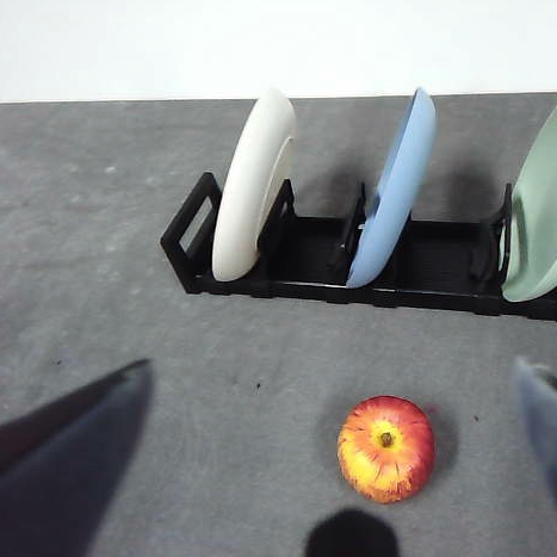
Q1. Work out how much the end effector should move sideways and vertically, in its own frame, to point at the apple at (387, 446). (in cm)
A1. 2.9 cm to the right, 18.0 cm down

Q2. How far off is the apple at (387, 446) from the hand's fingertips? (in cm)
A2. 26.4 cm

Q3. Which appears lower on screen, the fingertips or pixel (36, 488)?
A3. pixel (36, 488)

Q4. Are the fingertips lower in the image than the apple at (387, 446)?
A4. no

